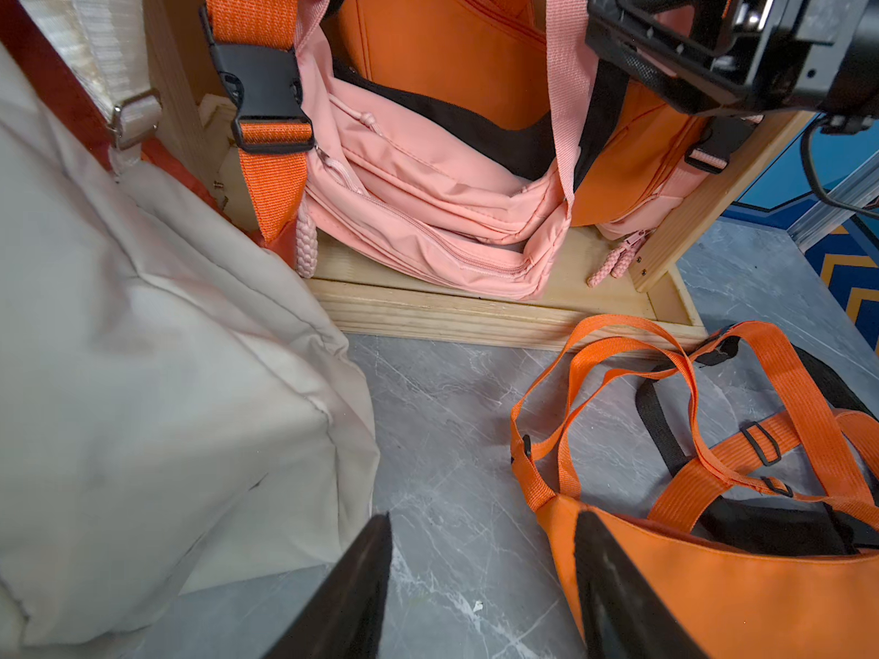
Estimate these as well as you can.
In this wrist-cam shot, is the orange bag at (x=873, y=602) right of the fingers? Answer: Yes.
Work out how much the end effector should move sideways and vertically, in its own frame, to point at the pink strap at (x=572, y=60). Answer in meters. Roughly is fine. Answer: Aligning the claw with the pink strap at (x=572, y=60) in the gripper's frame takes 0.06 m right and 0.12 m up.
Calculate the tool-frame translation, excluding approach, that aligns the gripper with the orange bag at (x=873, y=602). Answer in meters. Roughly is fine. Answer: The gripper should go 0.28 m right and 0.20 m down.
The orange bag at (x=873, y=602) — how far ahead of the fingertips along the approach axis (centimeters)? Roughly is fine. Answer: That'd be 9 cm.
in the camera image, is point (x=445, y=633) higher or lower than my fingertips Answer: Point (x=445, y=633) is lower in the camera image.
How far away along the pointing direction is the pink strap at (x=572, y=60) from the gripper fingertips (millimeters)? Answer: The pink strap at (x=572, y=60) is 224 mm ahead.
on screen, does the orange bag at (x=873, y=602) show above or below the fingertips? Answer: The orange bag at (x=873, y=602) appears below the fingertips in the 2D image.
